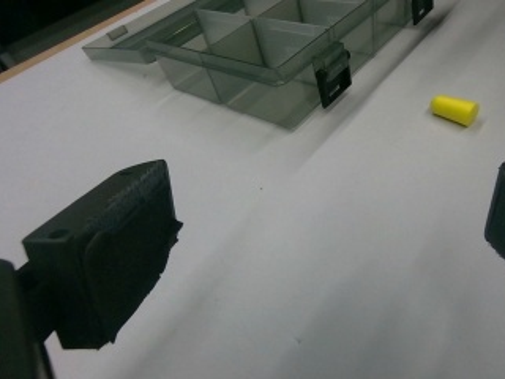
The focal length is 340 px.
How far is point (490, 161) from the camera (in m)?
0.166
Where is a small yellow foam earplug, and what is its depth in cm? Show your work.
Position in the image: (456, 109)
Edges: (432, 99), (476, 117)
Apparent size = sqrt((476 - 432)^2 + (117 - 99)^2) = 48 px
Actual size: about 2.5 cm
Depth = focal length * actual size / apparent size = 340 * 2.5 / 48 = 17.7 cm
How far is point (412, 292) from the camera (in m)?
0.129
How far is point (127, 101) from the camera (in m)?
0.270
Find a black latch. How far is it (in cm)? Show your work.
Position in the image: (329, 62)
Edges: (328, 48), (339, 95)
Apparent size = sqrt((339 - 328)^2 + (95 - 48)^2) = 48 px
Actual size: about 3.0 cm
Depth = focal length * actual size / apparent size = 340 * 3.0 / 48 = 21.2 cm
